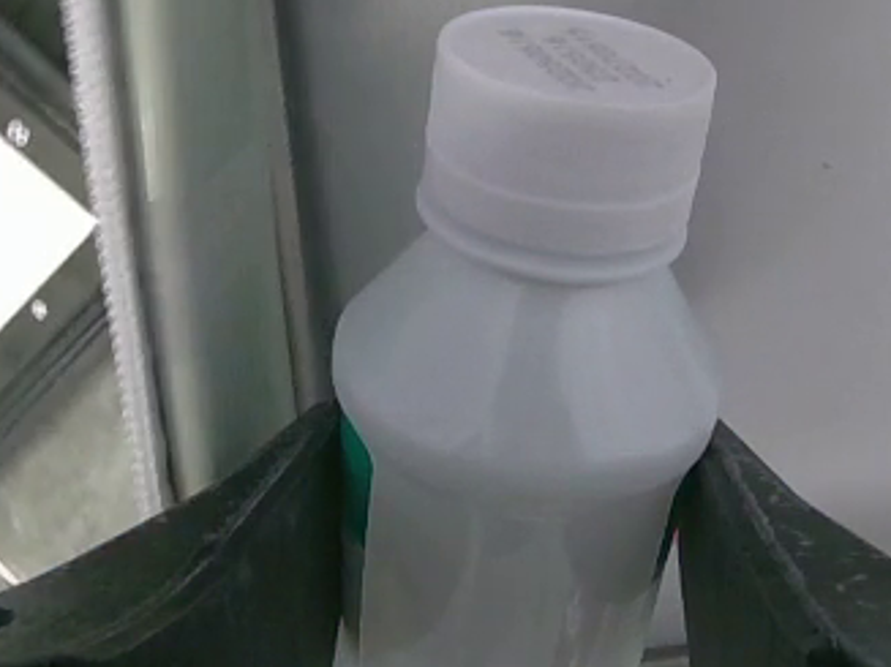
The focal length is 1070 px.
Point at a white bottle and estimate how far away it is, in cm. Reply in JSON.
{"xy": [524, 368], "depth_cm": 10.8}
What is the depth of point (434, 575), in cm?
11.7
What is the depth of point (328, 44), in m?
0.188
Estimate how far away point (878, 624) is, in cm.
7.7
